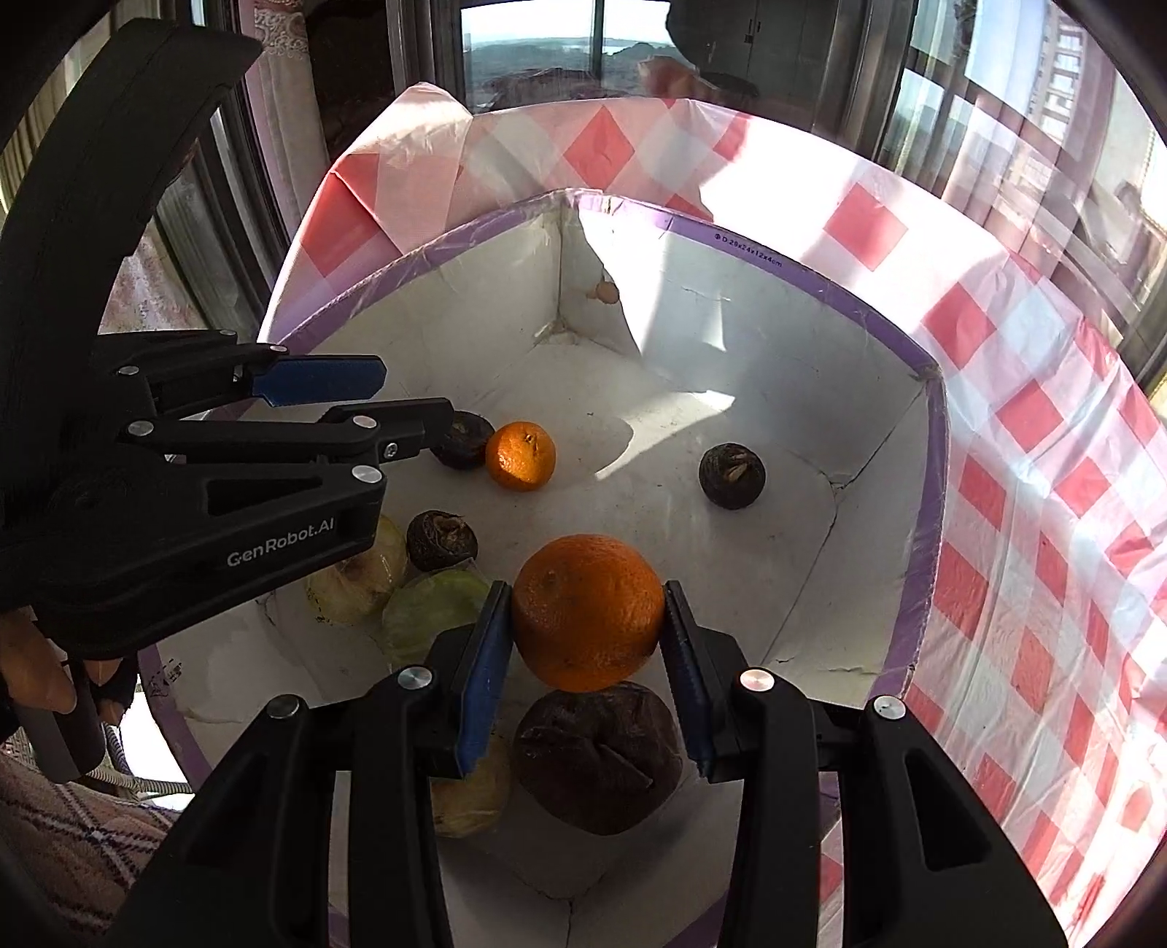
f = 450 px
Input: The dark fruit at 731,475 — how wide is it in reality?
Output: 0.039 m
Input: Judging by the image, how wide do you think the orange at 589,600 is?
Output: 0.036 m
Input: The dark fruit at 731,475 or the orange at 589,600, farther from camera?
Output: the dark fruit
